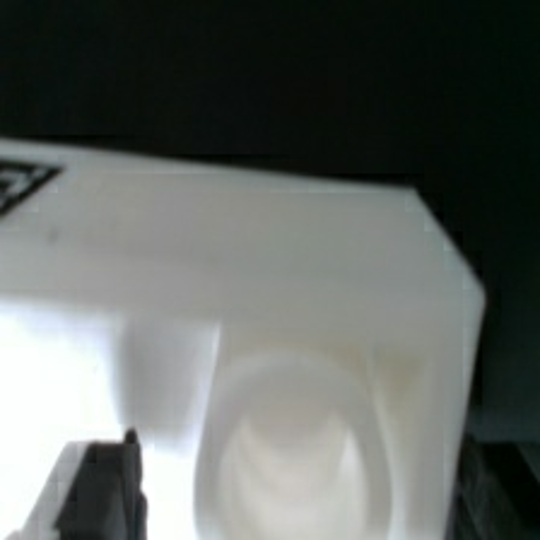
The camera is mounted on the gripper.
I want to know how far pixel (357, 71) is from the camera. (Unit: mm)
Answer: 79 millimeters
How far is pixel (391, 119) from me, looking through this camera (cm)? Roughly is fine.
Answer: 8 centimeters
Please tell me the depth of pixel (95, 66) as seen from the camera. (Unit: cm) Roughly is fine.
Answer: 8 centimeters
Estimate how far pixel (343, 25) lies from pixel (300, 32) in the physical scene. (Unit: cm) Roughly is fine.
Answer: 1 centimeter
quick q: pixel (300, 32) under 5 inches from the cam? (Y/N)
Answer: Y
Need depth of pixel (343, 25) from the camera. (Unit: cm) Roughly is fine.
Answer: 8 centimeters
